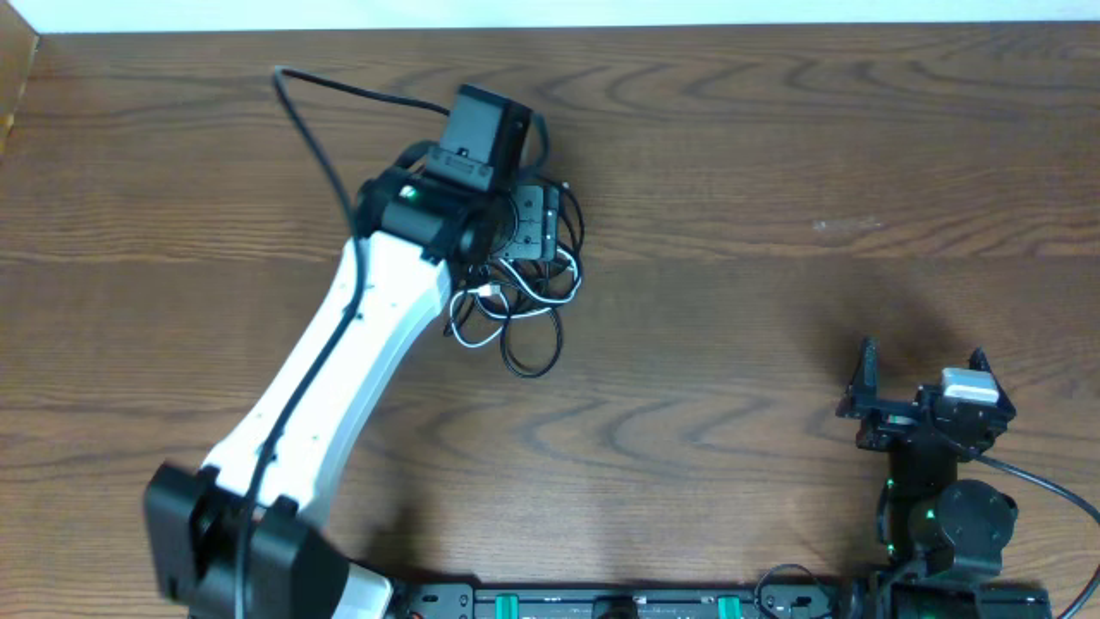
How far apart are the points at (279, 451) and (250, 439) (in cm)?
1.8
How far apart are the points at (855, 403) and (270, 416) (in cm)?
50.2
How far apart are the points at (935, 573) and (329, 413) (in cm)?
47.3
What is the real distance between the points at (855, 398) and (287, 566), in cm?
50.7
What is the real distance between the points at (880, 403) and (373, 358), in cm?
46.2
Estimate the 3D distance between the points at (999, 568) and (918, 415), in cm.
15.1
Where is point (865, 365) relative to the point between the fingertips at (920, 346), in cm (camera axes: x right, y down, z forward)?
-6.3, 1.6, -2.6
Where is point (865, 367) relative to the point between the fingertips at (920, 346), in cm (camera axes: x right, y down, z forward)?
-6.4, 1.8, -2.7
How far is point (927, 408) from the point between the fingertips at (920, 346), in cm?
8.3
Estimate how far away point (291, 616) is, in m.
0.42
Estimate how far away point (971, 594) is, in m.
0.65
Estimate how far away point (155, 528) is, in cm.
41.9
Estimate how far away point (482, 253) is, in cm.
55.1
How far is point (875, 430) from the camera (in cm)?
69.4
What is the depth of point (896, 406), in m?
0.69
